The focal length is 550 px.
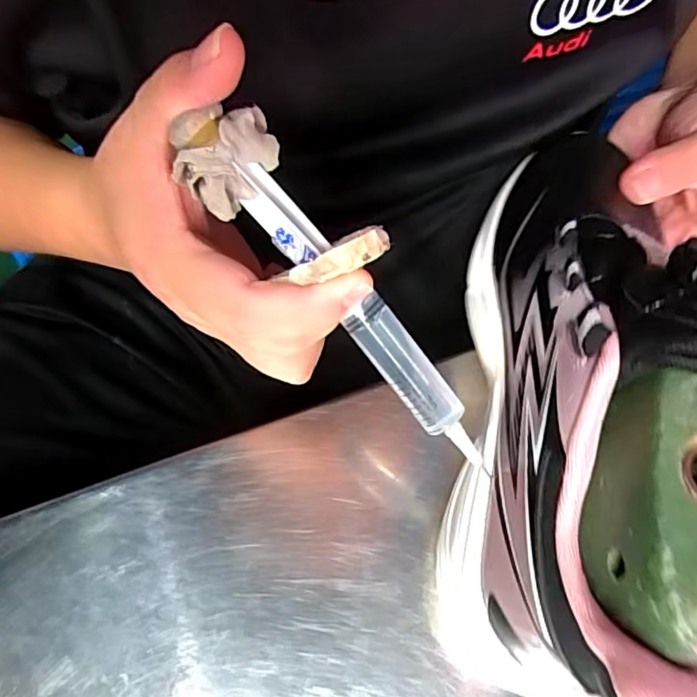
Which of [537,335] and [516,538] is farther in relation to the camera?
[537,335]

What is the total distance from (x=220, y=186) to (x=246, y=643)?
185mm

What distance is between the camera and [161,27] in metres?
0.217

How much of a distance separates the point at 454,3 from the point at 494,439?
7.54 inches

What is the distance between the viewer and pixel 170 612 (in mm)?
238

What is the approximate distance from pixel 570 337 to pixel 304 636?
165 millimetres

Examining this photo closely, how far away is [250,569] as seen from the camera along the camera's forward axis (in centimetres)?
24.7

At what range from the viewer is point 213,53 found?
16.1cm

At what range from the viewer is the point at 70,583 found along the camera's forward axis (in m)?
0.243

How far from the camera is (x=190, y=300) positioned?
18.6cm

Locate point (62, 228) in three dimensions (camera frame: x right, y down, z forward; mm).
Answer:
(-127, -53, 245)

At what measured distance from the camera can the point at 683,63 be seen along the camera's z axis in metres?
0.306

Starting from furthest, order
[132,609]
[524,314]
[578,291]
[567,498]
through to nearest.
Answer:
[132,609], [524,314], [578,291], [567,498]

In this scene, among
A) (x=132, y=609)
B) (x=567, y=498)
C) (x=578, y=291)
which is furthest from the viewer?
(x=132, y=609)

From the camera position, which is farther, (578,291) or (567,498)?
(578,291)

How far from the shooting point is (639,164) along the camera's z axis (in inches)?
10.00

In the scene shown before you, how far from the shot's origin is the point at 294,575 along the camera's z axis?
0.246 meters

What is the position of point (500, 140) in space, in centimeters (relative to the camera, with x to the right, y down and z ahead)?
(7.5, -10.2, 27.1)

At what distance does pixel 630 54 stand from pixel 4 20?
0.267 metres

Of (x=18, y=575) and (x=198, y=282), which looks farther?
(x=18, y=575)

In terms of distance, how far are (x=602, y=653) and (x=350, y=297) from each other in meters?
0.120

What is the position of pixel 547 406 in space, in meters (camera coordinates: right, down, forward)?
(0.065, 0.019, 0.181)

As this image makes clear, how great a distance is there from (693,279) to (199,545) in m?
0.220
